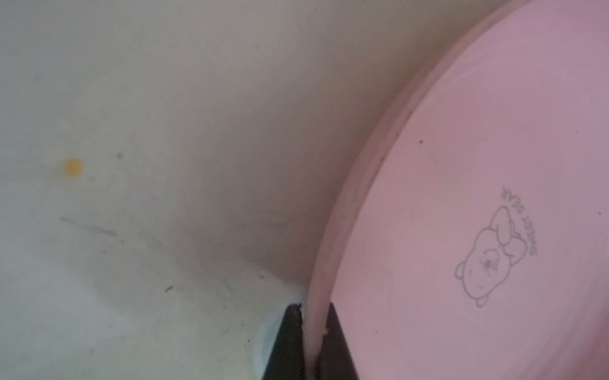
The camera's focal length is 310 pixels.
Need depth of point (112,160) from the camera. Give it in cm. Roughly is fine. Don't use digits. Eight centimetres.
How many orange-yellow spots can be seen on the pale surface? One
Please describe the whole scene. A pink, rounded dish with a cartoon bear drawing fills the right side of the view, and a dark gripper sits at its rim at the bottom. The left side is a pale surface with some stains and dark marks. Something pale blue is partly visible near the gripper.
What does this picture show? A dark gripper is at the rim of a pink plate or shallow dish with a cartoon bear printed on it.
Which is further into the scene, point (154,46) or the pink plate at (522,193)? The pink plate at (522,193).
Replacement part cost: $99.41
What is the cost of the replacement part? $99.41
